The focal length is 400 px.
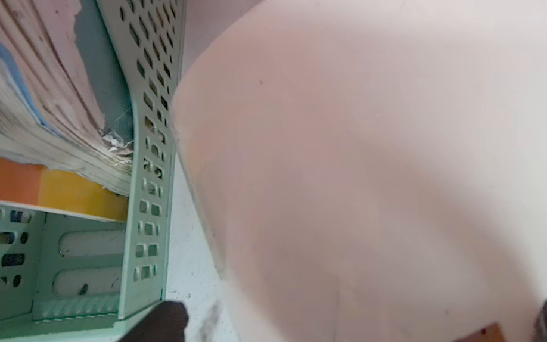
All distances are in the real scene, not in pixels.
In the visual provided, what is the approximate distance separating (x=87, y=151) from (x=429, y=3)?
0.17 m

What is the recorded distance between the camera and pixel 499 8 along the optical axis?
10.8 cm

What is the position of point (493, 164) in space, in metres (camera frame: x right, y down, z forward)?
(0.061, -0.001, 0.102)

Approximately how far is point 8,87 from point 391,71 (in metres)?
0.11

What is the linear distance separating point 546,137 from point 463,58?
1.26 inches

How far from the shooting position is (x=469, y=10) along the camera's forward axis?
0.11 meters

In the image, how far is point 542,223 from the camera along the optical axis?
3.82 inches

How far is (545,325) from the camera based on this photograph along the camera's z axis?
8.8 centimetres

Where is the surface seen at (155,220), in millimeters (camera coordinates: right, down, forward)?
(-75, 28, 306)

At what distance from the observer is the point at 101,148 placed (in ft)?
0.72

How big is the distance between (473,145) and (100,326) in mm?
226

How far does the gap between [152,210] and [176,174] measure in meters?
0.05

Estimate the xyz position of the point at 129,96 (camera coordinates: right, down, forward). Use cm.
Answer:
(-8.0, -4.2, 25.0)

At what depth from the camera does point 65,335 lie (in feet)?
0.81

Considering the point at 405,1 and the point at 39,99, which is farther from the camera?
the point at 39,99

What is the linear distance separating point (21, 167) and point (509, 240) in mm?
183

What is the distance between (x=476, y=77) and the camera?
10.8cm

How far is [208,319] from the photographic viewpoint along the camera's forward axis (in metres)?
0.33

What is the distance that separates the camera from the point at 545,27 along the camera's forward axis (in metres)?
0.10
